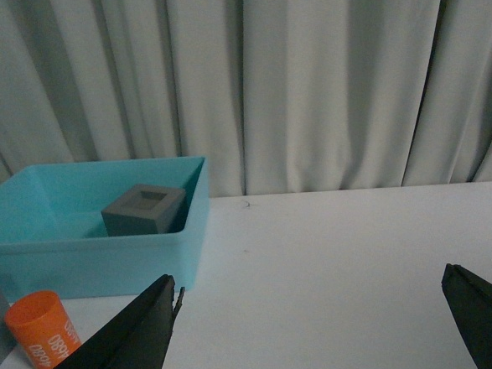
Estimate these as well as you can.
Prompt: To group a napkin with the square-recess gray cube at (147, 209), which side of the photo, right or left, should it be placed on?
Response: left

Prompt: If the orange cylinder at (38, 320) and the square-recess gray cube at (147, 209) traded places, would the orange cylinder at (38, 320) then be on the right or left of the square-recess gray cube at (147, 209) in the photo?
Response: right

Prompt: Suppose the orange cylinder at (38, 320) gets nudged to the left in the picture; would it end up more centred?
Response: no

Prompt: First claim: the square-recess gray cube at (147, 209) is not nearer the camera than the orange cylinder at (38, 320). Second claim: the orange cylinder at (38, 320) is not nearer the camera than the square-recess gray cube at (147, 209). Which is mistaken, the first claim or the second claim?
Response: the second claim

